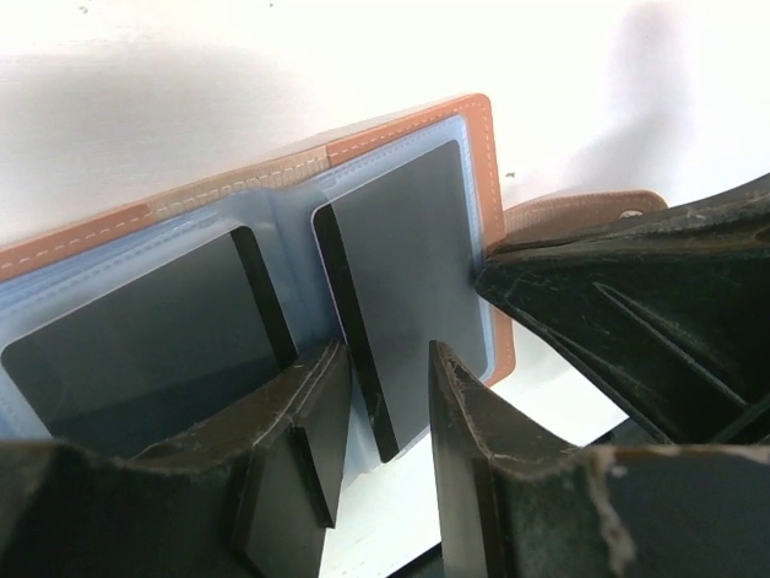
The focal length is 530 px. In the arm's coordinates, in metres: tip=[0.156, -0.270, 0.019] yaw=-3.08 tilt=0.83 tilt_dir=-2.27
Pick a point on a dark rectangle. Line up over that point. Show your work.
Dark rectangle: pixel (163, 351)
Where the gripper would land: (373, 340)
Gap right in the picture ~ -0.056 m
Gap up in the picture ~ 0.013 m (measured parallel to the ground, though from here the point appears below the landing spot)
Picture right, in the arm's axes = (cos(yaw), sin(yaw)) = (cos(-3.08), sin(-3.08)) = (-0.998, -0.062)
Picture up, in the arm's axes = (-sin(yaw), cos(yaw)) = (0.062, -0.998)
Move = gap right * picture right + gap up * picture up = -0.056 * (-0.998, -0.062) + 0.013 * (0.062, -0.998) = (0.057, -0.010) m
Goal = tip + move = (0.156, -0.270) + (0.057, -0.010) = (0.213, -0.280) m
Length of the move = sqrt(0.057**2 + (-0.010)**2) = 0.058 m
Lined up before the move (within 0.02 m)? 0.058 >= 0.02, so no
